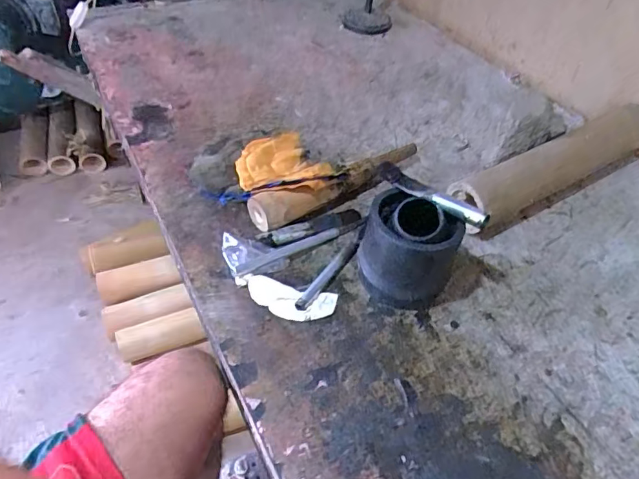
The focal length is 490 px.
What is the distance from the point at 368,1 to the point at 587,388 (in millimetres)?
1043

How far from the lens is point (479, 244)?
25.59 inches

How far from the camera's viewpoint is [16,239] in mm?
1268

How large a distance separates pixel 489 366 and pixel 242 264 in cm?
29.9

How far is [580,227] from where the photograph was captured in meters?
0.685

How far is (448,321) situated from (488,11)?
730mm

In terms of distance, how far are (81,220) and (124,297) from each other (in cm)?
39.2

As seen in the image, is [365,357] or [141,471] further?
[365,357]

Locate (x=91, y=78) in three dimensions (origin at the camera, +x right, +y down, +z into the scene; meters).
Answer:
(-0.476, -0.336, 1.020)

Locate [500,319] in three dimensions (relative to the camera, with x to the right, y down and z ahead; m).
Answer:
(0.211, 0.093, 0.571)

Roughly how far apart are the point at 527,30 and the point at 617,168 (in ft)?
1.064

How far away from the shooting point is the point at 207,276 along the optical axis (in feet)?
1.922

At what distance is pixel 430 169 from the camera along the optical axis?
30.10 inches

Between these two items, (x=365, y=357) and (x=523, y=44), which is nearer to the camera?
(x=365, y=357)

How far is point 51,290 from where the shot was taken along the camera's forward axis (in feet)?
3.857

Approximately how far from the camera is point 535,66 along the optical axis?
930mm

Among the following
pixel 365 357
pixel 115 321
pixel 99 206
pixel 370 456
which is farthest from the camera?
pixel 99 206

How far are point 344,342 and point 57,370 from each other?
0.809m

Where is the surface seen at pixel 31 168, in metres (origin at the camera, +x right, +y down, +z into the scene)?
(-0.817, -0.203, 1.389)

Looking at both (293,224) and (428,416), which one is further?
(293,224)

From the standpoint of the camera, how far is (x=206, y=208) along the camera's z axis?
65.8 centimetres

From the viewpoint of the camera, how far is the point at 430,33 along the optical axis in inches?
42.27

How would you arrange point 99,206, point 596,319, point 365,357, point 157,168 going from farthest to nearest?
point 99,206, point 157,168, point 596,319, point 365,357
